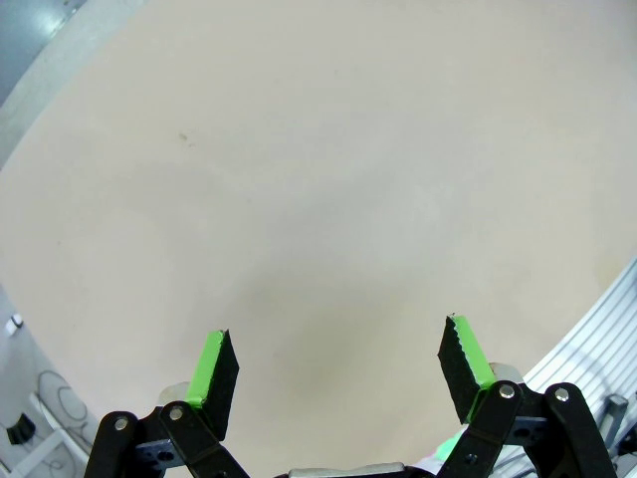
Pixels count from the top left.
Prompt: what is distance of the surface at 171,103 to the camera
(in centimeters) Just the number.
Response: 33.0

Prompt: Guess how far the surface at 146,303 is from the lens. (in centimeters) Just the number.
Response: 34.6

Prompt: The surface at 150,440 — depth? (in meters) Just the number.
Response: 0.084

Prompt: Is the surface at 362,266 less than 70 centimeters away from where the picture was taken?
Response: Yes.

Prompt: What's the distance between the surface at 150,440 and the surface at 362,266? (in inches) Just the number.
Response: 10.8

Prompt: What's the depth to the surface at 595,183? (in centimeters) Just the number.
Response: 33.2

